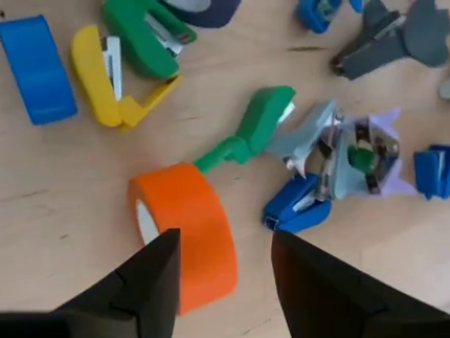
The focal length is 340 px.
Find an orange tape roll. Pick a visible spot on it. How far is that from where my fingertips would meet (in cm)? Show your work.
Where the fingertips would meet: at (231, 246), depth ~ 10.9 cm
Orange tape roll: at (173, 199), depth ~ 12.6 cm
Forward = object depth - fingertip depth = 12.6 - 10.9 = 1.7 cm
Right of the fingertips ~ -2.0 cm
Down from the fingertips ~ -1.5 cm
Distance = sqrt(forward**2 + right**2 + down**2) = sqrt(1.7**2 + (-2.0)**2 + (-1.5)**2) = 3.0 cm
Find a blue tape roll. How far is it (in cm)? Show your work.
Location: (26, 40)
Edge pixels: (14, 76), (59, 58)
Apparent size = sqrt((59 - 14)**2 + (76 - 58)**2) = 48 px
Real size ~ 1.7 cm
Distance = focal length * real size / apparent size = 340 * 1.7 / 48 = 12.0 cm
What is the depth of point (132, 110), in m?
0.14
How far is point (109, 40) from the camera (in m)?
0.14
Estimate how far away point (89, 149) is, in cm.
15.6
